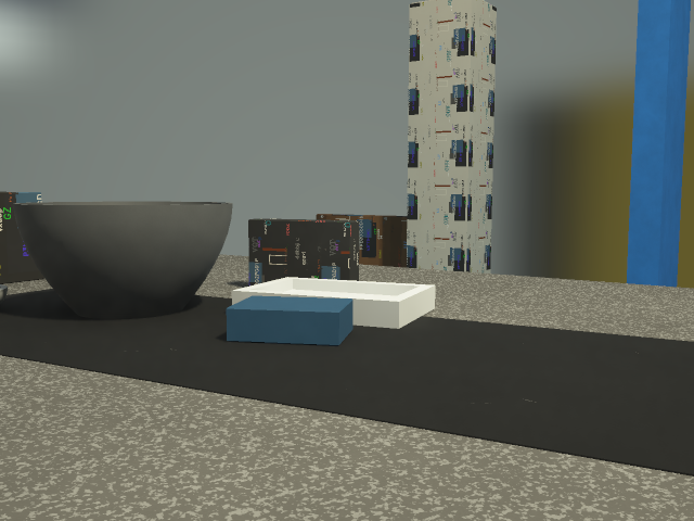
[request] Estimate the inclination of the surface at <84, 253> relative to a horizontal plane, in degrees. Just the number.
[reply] 68
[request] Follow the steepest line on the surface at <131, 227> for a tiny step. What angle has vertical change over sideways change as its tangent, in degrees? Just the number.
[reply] 77
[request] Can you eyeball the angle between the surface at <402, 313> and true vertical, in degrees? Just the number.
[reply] 0
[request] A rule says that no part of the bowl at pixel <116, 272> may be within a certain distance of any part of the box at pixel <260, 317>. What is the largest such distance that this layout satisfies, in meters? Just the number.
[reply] 0.05
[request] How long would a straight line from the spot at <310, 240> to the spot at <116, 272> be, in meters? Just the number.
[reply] 0.18
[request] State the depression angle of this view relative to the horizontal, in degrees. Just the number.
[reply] 6
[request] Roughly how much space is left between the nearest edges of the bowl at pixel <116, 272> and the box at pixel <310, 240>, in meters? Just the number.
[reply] 0.06
